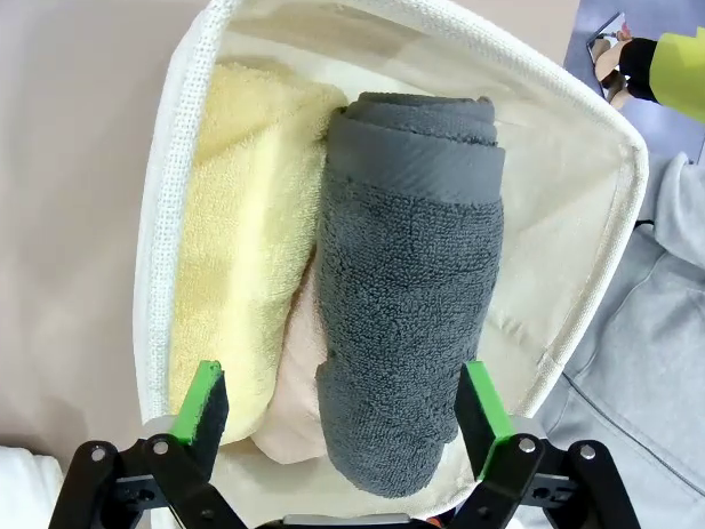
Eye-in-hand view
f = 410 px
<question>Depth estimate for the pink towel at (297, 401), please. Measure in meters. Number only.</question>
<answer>0.251</answer>
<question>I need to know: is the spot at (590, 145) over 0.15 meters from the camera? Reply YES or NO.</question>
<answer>YES.</answer>
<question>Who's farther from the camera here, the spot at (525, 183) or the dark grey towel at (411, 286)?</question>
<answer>spot at (525, 183)</answer>
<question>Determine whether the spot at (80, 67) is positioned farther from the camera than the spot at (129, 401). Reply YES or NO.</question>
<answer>NO.</answer>
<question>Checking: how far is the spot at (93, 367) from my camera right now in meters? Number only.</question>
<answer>0.251</answer>
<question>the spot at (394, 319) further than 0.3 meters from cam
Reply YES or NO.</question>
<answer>NO.</answer>
